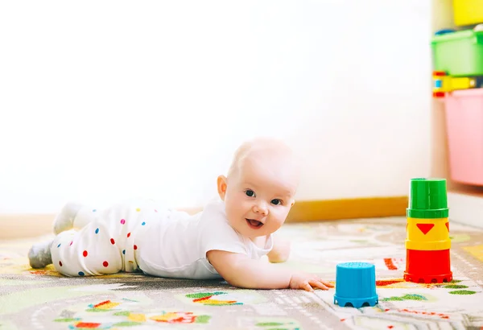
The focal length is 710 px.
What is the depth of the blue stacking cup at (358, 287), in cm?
108.8
